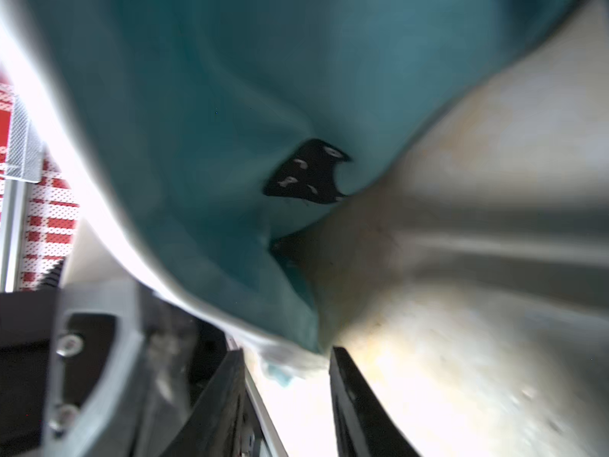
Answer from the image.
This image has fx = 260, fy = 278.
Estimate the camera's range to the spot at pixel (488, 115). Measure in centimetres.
~11.6 cm
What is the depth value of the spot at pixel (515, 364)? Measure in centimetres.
~10.7 cm
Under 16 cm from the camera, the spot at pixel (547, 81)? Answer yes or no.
Yes
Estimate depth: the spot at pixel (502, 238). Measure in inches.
~4.5 in
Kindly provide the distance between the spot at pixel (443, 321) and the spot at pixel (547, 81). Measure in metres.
~0.098 m
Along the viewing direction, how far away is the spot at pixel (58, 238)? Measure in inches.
~19.6 in
